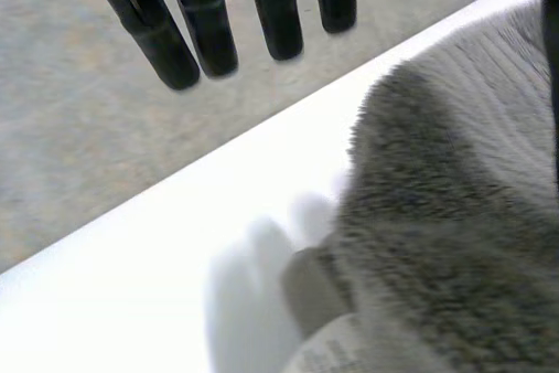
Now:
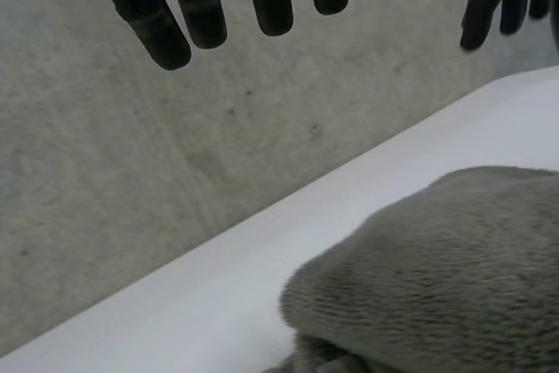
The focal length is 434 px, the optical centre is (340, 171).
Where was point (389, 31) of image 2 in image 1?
out of view
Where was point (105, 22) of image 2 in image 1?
out of view
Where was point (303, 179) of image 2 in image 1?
out of view
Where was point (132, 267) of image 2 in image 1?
[307, 78]
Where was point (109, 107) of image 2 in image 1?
out of view
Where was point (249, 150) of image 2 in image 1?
out of view
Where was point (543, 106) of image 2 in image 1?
out of view
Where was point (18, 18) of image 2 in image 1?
out of view
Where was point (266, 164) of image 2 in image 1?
out of view
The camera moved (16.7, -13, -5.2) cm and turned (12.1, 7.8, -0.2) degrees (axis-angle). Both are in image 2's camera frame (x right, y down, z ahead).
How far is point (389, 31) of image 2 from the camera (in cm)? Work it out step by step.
Match in image 1: out of view, so can't triangulate
Estimated depth ≈ 77.7 cm
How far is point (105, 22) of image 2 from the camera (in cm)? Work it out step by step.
Match in image 1: out of view, so can't triangulate
Estimated depth ≈ 55.6 cm
